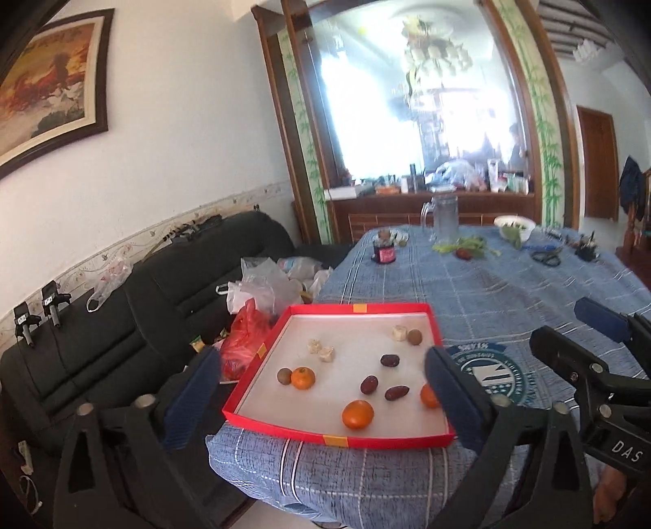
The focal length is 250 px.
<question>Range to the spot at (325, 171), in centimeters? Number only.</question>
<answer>144.8</answer>
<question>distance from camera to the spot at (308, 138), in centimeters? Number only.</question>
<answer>147.6</answer>
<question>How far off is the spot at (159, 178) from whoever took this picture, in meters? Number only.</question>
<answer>1.047</answer>
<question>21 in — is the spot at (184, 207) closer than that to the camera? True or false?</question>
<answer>False.</answer>
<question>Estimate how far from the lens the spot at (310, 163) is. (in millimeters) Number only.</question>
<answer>1582</answer>
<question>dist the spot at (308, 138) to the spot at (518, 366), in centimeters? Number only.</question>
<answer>163.7</answer>
